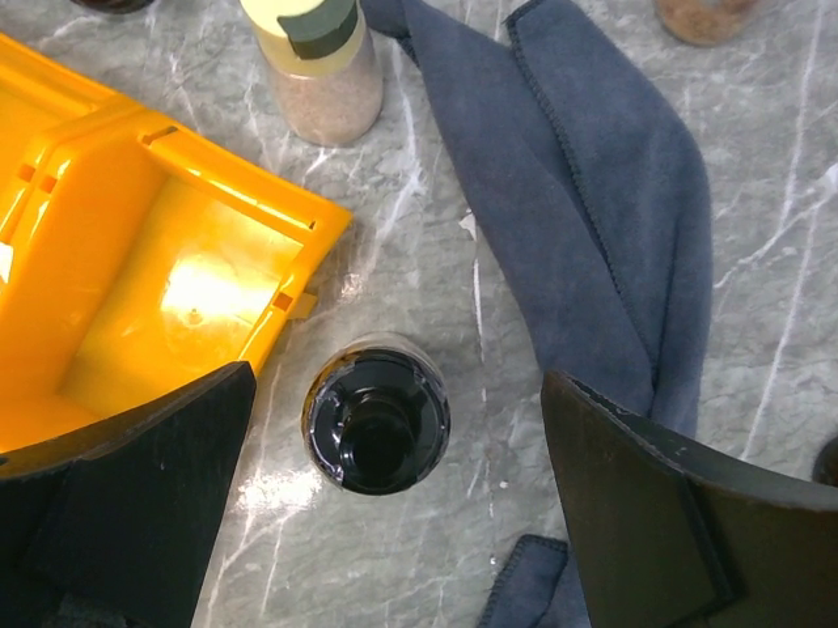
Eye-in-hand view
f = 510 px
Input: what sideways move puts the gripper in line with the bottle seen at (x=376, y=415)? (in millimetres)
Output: left by 8
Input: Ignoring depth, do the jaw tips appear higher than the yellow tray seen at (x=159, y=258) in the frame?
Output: no
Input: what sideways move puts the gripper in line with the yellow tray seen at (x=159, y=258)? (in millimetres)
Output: left by 146
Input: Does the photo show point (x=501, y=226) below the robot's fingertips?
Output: no
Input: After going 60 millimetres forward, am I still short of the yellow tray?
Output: yes
